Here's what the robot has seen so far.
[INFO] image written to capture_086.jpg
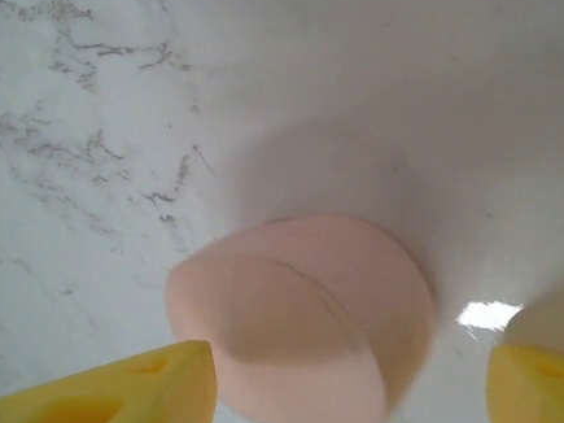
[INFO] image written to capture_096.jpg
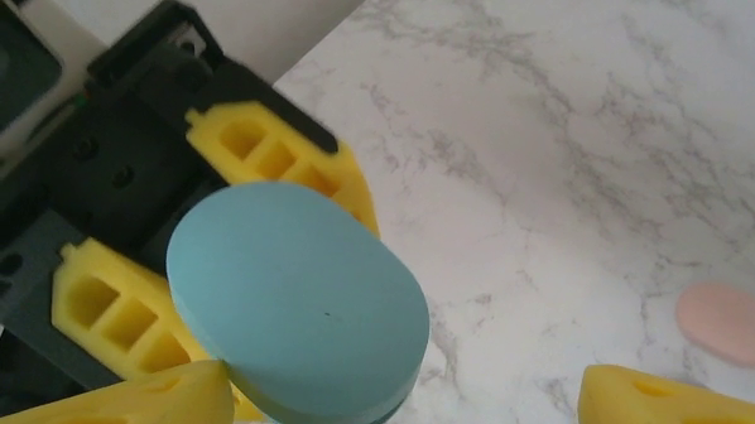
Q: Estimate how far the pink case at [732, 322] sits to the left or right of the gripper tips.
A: 20.9 cm to the right
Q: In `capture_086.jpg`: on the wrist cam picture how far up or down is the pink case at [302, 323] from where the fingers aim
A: 1.3 cm up
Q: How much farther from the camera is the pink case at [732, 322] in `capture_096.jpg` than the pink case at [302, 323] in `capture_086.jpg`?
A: 23.2 cm
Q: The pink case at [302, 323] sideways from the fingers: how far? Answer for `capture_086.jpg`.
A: 0.8 cm to the left
